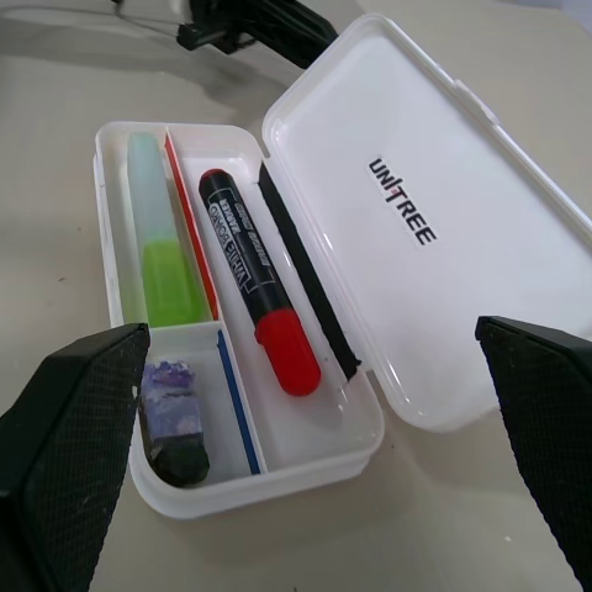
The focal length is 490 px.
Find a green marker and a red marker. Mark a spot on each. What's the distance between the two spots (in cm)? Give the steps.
Green marker: at (172, 286), depth ≈ 19.9 cm
Red marker: at (280, 336), depth ≈ 19.5 cm
Gap in the image plane ≈ 4.9 cm
Depth gap = 19.9 - 19.5 = 0.4 cm
Straight-line distance = √(gap in the image plane² + depth gap²) = √(4.9² + 0.4²) = 4.9 cm
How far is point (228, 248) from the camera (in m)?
0.222
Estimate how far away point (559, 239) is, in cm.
15.8
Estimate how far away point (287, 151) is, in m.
0.259
